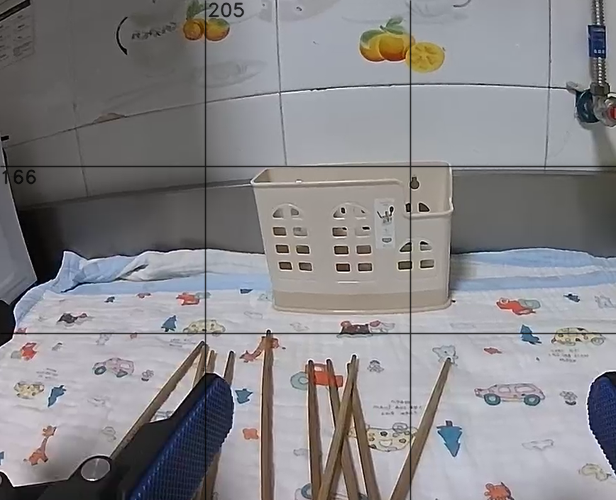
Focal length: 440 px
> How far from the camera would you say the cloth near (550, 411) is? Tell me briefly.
I'd estimate 283mm.
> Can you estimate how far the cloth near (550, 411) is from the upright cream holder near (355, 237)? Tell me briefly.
Straight line: 239mm.
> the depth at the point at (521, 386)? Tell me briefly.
Maybe 315mm.
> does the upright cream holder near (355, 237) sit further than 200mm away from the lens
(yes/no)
yes
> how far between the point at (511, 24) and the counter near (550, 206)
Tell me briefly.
Around 237mm, point to point.
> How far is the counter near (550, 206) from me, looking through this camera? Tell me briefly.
About 489mm from the camera.
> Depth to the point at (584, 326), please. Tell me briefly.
Approximately 362mm.
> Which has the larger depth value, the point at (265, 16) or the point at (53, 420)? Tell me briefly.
I'd go with the point at (265, 16).
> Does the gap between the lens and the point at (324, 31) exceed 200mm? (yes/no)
yes
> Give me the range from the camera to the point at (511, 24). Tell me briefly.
430mm, roughly.
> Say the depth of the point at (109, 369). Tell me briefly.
Close to 411mm.
